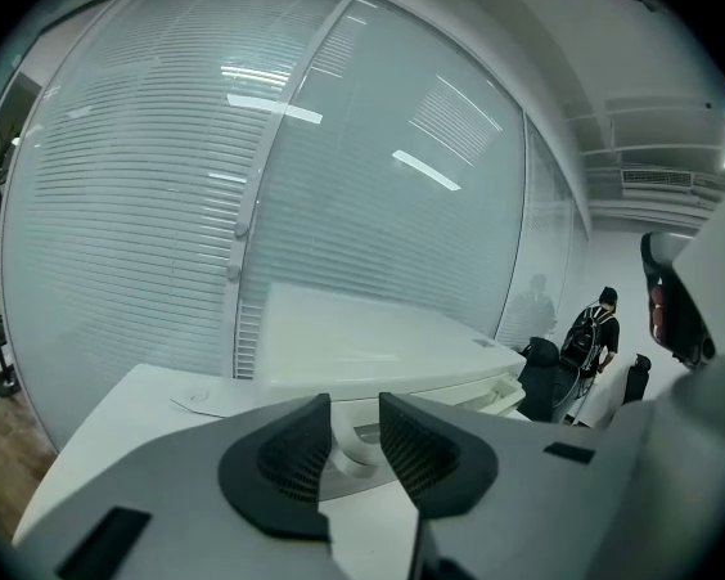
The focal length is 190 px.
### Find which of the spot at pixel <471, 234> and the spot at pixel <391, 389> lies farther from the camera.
I'd go with the spot at pixel <471, 234>.

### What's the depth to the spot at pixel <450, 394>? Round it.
Roughly 17cm.

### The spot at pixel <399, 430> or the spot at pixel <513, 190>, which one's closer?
Closer: the spot at pixel <399, 430>

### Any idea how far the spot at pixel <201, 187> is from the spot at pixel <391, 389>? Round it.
Close to 52cm.

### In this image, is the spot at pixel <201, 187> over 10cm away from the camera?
Yes

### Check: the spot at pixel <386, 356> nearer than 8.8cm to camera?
No

